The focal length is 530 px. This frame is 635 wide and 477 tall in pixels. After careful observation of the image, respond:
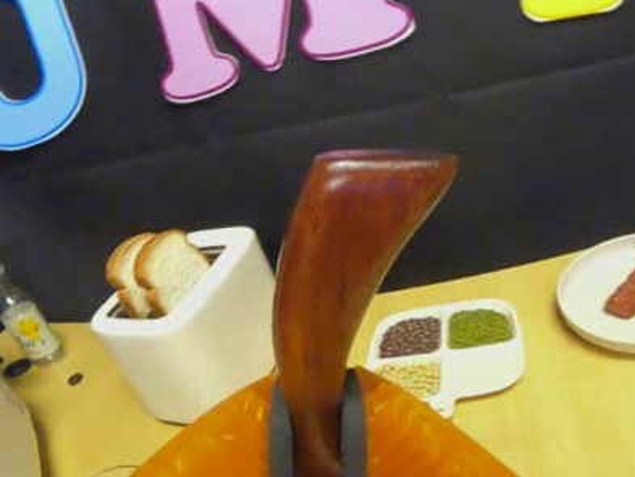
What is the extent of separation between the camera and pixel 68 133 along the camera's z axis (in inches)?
27.84

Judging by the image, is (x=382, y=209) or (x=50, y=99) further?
(x=50, y=99)

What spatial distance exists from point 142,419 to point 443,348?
34.8cm

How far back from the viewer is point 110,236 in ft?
2.582

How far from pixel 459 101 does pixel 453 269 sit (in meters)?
0.284

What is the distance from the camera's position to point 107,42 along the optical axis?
2.086ft

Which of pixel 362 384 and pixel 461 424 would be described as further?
pixel 461 424

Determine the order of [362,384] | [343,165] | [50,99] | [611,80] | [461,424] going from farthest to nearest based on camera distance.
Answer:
1. [50,99]
2. [611,80]
3. [461,424]
4. [362,384]
5. [343,165]

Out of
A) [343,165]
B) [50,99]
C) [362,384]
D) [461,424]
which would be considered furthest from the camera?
[50,99]

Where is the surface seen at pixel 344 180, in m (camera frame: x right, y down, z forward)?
(0.005, -0.012, 0.098)

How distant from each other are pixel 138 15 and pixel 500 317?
0.631 m

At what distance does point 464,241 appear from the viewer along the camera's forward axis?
0.736 meters

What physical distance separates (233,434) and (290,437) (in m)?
0.013

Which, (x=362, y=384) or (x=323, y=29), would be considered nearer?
(x=362, y=384)

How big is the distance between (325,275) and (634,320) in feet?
1.518

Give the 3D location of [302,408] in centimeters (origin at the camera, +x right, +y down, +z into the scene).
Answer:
(-0.3, 4.8, 12.1)

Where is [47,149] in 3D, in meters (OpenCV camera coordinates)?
(-0.426, -0.141, 0.722)

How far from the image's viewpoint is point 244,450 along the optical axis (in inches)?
4.19

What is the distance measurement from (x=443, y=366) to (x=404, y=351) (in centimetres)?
5.4

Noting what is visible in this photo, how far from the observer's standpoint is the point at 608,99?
2.023 feet

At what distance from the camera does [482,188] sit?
2.279 ft

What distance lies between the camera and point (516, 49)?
0.599 metres

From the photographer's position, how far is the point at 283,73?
0.642m
